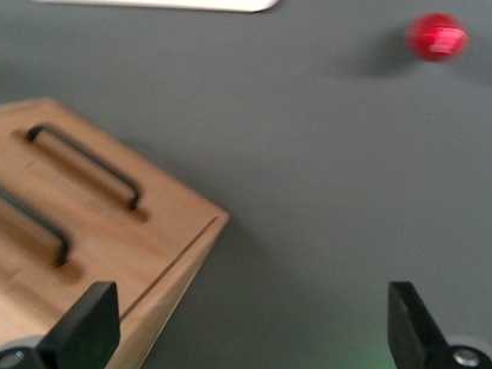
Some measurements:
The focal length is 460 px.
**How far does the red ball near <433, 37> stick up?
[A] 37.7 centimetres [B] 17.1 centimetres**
[B] 17.1 centimetres

